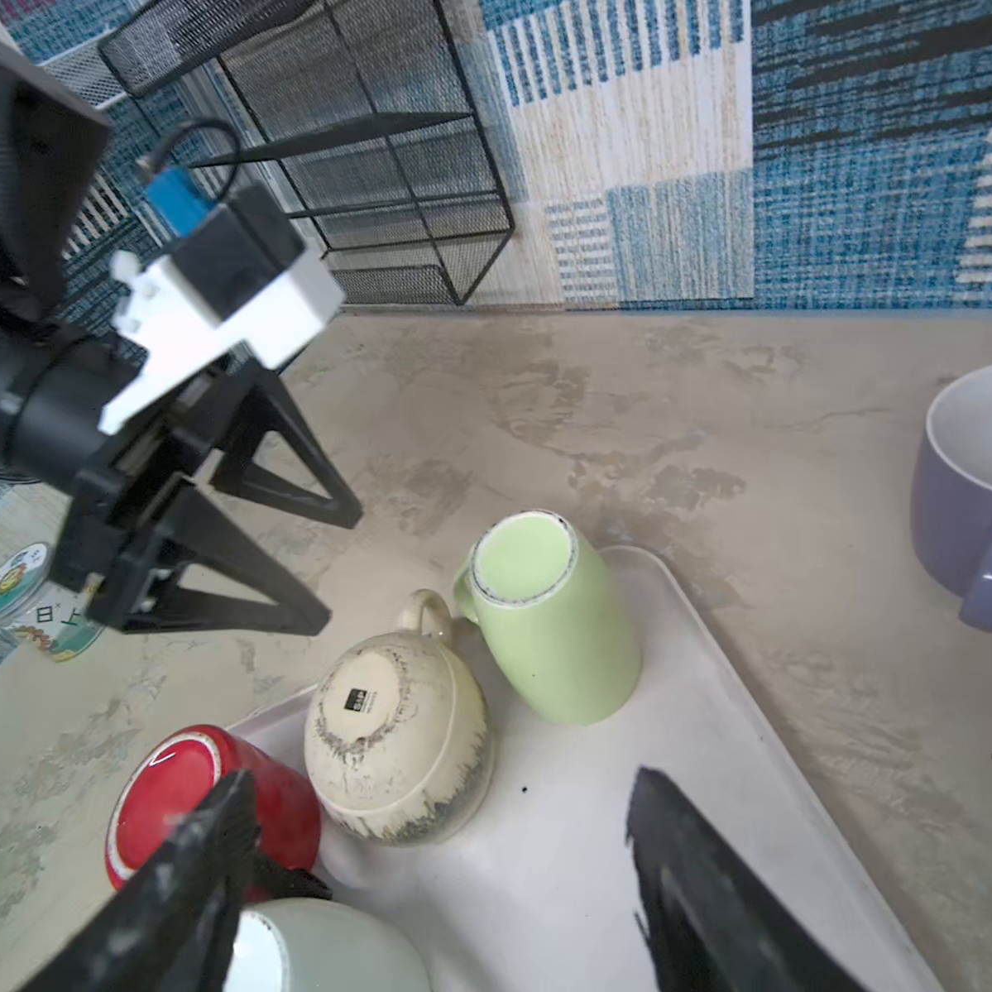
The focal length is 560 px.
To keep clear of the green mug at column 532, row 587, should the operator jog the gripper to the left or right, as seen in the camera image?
left
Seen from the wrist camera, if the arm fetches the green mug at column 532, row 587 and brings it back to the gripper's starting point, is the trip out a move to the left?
no
